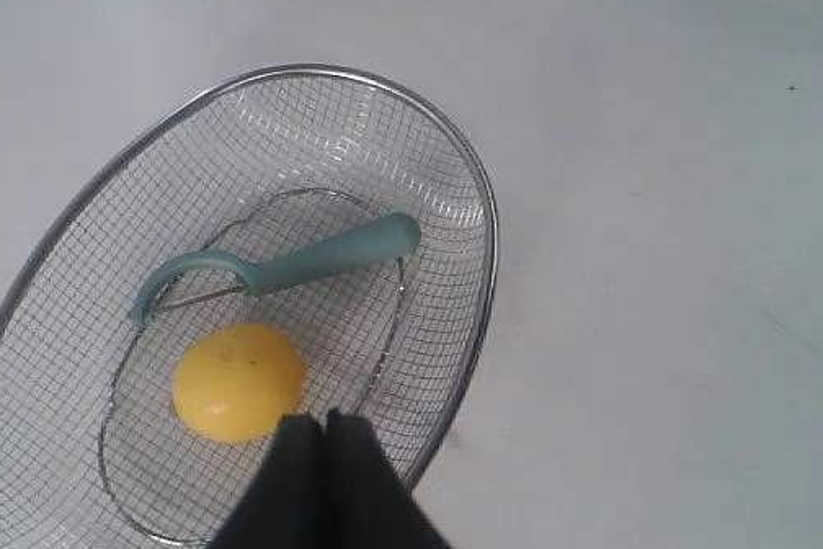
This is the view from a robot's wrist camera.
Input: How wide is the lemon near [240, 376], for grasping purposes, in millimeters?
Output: Approx. 61 mm
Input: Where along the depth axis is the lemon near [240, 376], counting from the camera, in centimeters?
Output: Approx. 36.9 cm
